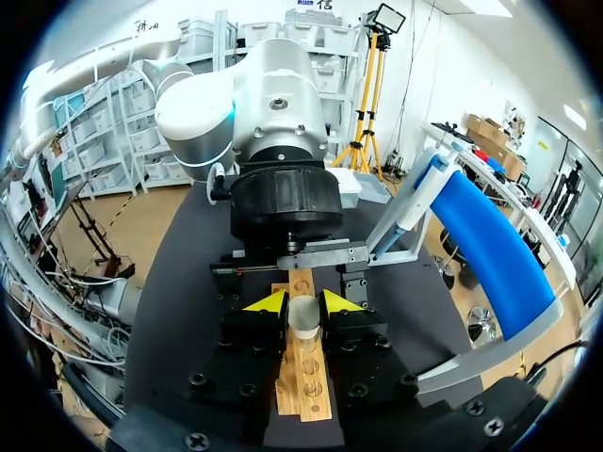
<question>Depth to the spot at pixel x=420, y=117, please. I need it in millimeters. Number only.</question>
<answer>2072</answer>
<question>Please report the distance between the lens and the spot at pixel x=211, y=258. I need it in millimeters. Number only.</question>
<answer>402</answer>
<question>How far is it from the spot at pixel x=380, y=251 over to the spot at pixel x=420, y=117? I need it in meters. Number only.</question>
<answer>2.669</answer>
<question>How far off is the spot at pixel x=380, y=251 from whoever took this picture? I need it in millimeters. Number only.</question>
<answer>318</answer>
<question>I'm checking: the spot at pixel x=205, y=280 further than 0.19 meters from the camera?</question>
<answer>yes</answer>
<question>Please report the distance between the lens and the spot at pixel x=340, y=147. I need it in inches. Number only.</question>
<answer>86.5</answer>
